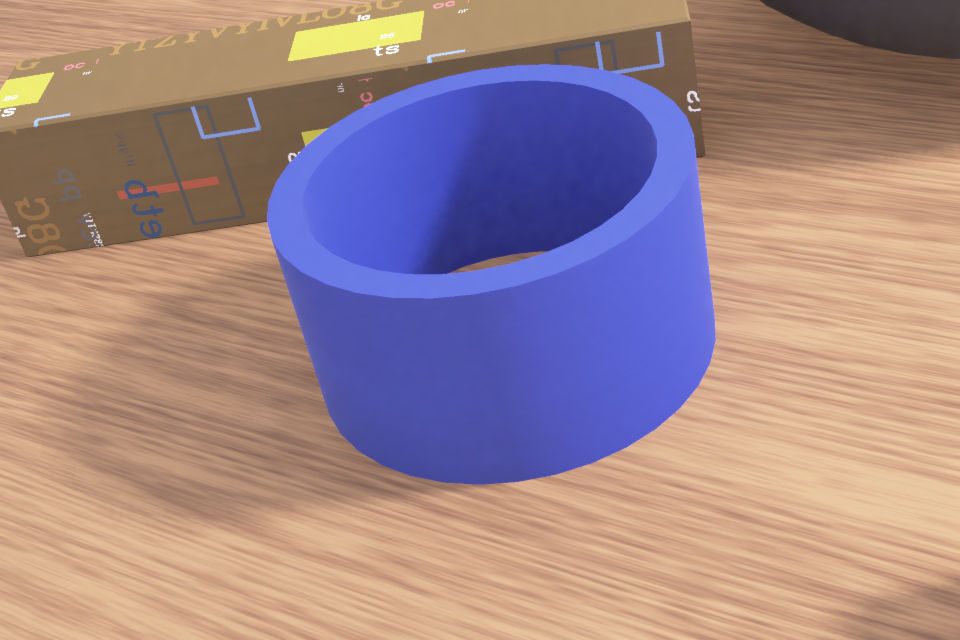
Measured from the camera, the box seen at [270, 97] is 38cm away.
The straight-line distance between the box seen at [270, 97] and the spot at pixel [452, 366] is 13cm.
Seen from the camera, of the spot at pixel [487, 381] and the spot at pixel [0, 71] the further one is the spot at pixel [0, 71].
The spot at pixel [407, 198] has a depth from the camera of 35cm.
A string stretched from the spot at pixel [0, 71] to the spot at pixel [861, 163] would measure 31cm.
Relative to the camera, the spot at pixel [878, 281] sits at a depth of 33cm.
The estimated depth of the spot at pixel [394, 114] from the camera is 33cm.
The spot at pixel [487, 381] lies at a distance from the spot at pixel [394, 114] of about 8cm.
